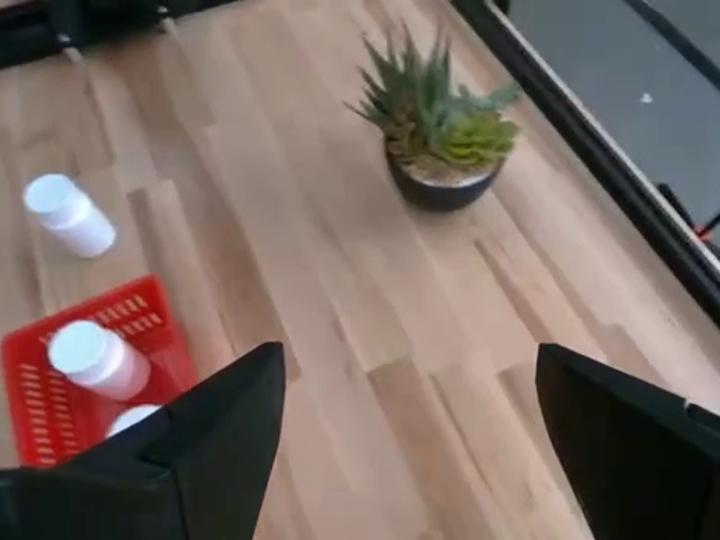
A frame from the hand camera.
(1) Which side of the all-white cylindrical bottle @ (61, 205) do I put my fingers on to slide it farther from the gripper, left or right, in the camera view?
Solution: Right
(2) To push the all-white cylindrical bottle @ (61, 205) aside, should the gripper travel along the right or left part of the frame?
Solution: Left
